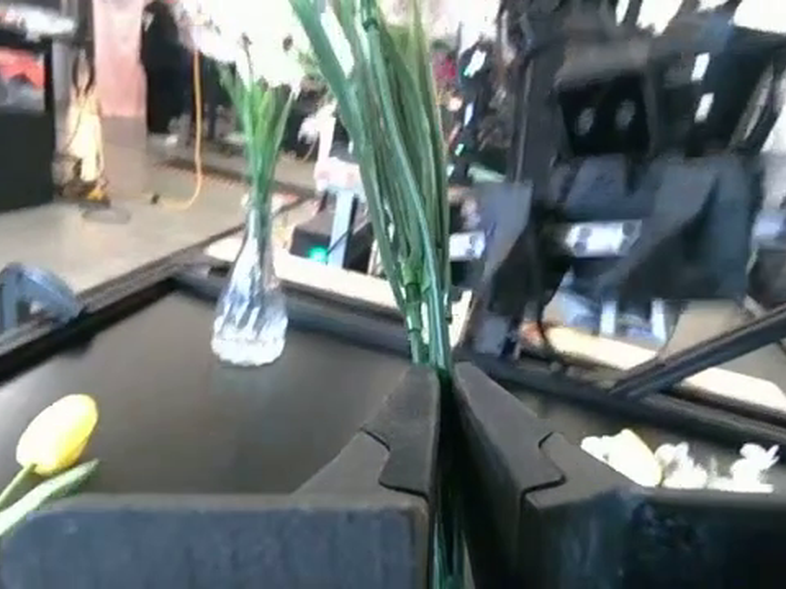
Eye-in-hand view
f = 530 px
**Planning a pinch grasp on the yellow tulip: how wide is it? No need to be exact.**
3 centimeters

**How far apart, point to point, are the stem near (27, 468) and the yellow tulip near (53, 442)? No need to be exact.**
2 centimeters

